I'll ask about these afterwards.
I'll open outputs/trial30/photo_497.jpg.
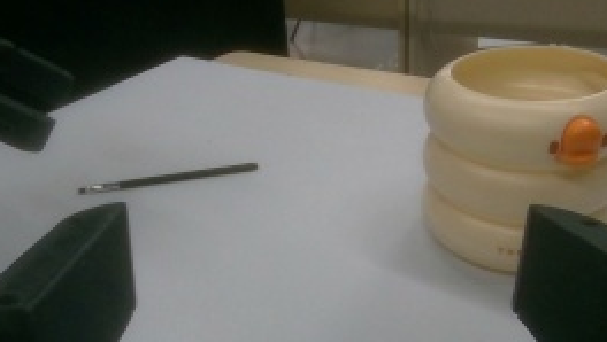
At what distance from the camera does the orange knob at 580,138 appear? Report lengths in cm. 22.3 cm
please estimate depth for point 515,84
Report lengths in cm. 30.4 cm
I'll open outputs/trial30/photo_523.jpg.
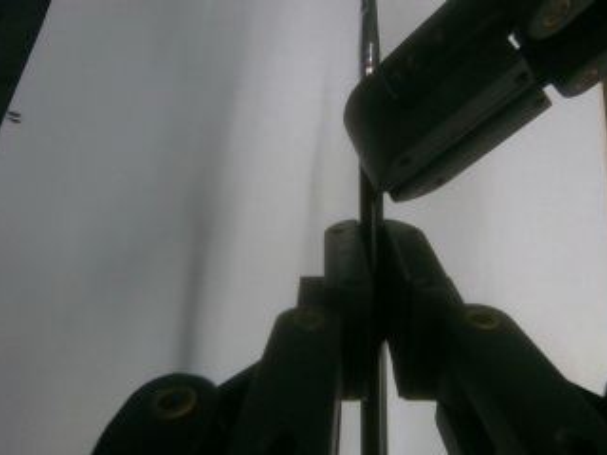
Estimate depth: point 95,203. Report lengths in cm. 12.4 cm
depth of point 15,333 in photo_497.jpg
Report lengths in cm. 6.1 cm
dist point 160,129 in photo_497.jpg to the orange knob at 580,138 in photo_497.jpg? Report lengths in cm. 37.5 cm
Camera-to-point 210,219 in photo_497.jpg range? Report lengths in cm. 35.3 cm
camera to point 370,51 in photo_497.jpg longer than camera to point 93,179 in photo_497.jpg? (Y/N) Y
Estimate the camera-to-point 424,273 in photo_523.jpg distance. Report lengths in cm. 7.8 cm
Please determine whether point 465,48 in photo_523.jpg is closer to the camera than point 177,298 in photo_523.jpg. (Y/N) Y
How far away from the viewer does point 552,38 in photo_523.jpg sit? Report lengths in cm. 8.3 cm
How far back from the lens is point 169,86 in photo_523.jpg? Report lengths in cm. 14.2 cm
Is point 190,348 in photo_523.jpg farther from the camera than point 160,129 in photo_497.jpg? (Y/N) N
